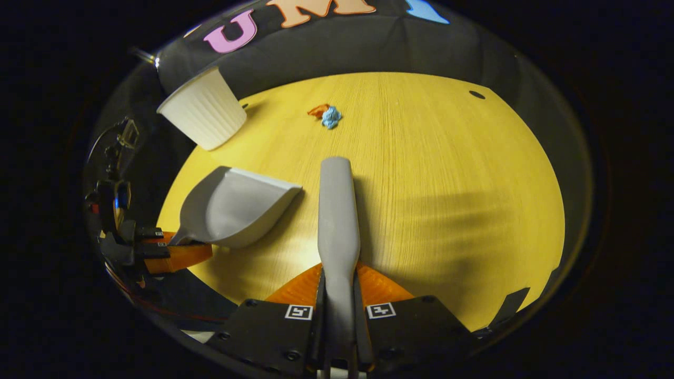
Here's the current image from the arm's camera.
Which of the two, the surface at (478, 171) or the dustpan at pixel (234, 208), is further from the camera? The dustpan at pixel (234, 208).
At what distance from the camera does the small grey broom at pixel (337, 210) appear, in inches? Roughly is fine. 5 in.
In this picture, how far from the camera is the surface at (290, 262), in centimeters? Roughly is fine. 19 cm.
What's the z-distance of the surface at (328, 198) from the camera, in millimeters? 143 mm.
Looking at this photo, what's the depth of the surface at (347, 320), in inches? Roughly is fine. 3 in.
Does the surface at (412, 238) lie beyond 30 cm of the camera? Nope.
